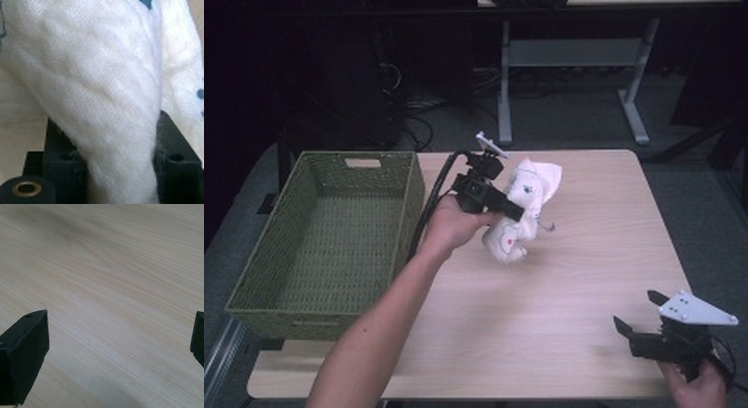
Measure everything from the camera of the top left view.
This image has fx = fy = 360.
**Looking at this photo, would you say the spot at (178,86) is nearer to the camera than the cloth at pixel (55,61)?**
No

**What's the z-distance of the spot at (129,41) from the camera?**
About 7.8 cm

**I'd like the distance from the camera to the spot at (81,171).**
About 7.9 cm

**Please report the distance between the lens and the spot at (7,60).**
About 8.3 cm

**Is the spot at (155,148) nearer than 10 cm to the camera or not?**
Yes

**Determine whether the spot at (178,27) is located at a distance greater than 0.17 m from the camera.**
No

